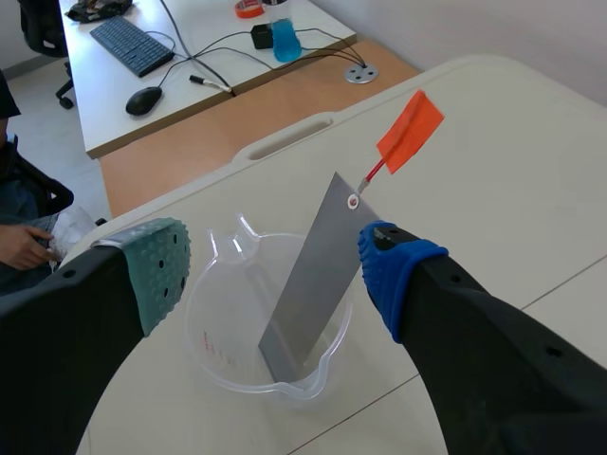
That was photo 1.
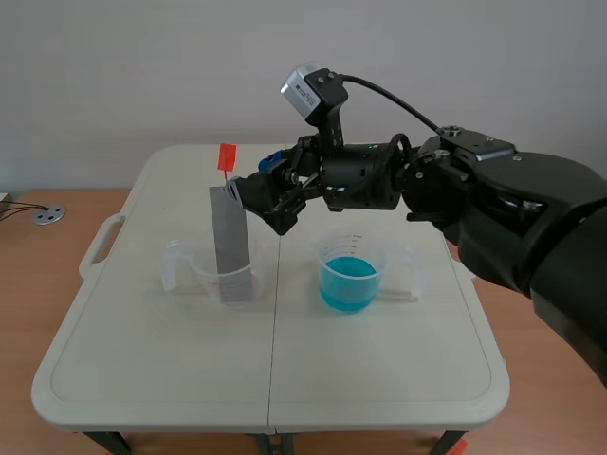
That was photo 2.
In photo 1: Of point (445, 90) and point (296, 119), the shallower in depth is point (445, 90).
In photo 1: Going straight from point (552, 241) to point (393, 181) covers 0.141 meters.
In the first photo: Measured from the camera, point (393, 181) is 0.357 meters away.
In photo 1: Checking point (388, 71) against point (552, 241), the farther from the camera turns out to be point (388, 71).
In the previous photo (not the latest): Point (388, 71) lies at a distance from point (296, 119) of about 0.241 meters.
